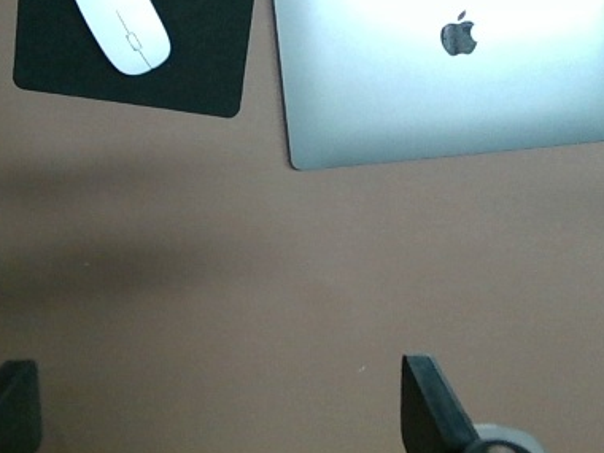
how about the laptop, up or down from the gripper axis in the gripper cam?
up
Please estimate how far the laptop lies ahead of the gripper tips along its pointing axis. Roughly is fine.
372 mm
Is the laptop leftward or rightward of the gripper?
right
